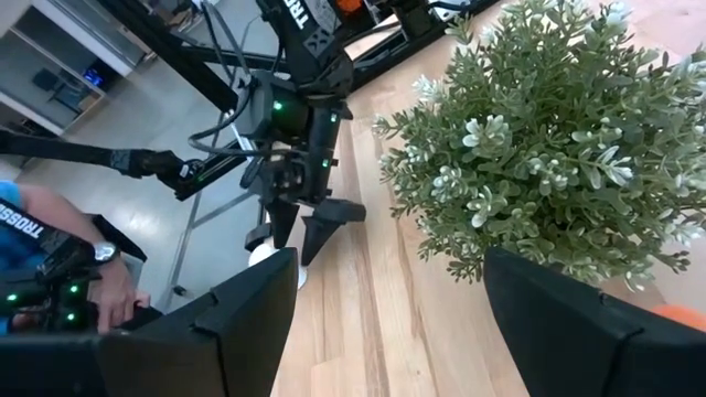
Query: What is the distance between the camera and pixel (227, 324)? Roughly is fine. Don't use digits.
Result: Six centimetres
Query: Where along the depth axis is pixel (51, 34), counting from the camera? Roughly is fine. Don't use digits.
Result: Four hundred seventy-one centimetres
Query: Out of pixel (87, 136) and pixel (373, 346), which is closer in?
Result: Pixel (373, 346)
